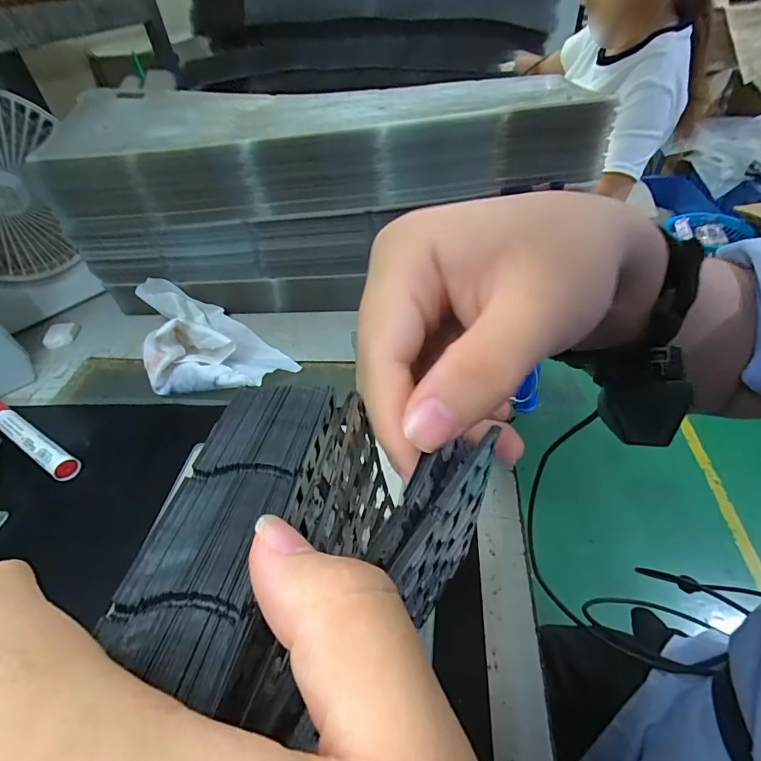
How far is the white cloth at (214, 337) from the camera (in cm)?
35.7
